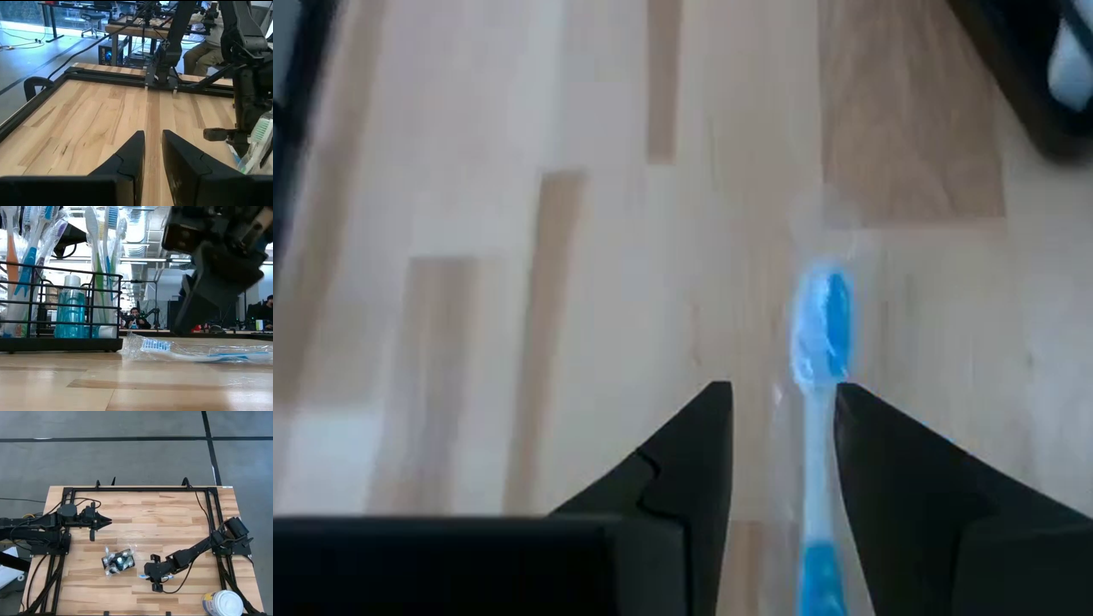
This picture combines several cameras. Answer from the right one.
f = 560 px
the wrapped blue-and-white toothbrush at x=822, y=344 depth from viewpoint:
13.3 cm
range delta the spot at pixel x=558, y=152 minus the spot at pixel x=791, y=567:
5.3 cm
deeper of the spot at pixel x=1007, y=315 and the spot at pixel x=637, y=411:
The spot at pixel x=637, y=411
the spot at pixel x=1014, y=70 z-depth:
12.9 cm
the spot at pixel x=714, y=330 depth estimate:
14.7 cm
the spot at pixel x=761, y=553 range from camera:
12.8 cm
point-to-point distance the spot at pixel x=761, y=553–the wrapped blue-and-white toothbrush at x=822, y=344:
5.1 cm
